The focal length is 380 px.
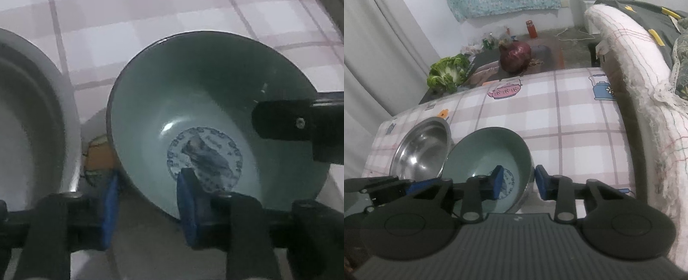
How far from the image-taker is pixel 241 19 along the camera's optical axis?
29.1cm

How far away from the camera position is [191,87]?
0.628 ft

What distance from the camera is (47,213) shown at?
9.4cm

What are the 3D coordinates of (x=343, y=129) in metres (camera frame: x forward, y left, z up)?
(0.125, -0.062, 0.002)

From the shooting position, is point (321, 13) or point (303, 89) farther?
point (321, 13)

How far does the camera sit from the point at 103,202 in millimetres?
116

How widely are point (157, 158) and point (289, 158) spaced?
0.065 meters

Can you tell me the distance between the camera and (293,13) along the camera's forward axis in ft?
1.004

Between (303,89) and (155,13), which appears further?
(155,13)

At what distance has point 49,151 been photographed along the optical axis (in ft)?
0.616

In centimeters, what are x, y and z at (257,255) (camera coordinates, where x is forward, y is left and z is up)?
(7.5, -1.8, -2.4)

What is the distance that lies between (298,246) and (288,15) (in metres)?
0.264

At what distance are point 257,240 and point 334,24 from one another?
293mm

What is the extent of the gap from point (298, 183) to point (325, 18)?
0.696 ft

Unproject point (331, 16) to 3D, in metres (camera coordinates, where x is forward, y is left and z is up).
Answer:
(0.318, -0.152, 0.111)

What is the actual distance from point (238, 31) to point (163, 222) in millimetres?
163

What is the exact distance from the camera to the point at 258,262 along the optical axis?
0.072 metres

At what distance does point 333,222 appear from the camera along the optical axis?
0.085m

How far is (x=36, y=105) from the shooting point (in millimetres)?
196

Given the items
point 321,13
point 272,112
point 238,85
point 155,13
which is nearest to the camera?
point 272,112

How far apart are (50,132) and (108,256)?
73 mm

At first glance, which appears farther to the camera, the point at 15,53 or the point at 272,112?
the point at 15,53

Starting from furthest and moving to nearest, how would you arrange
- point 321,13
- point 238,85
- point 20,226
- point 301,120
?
point 321,13 > point 238,85 > point 301,120 > point 20,226
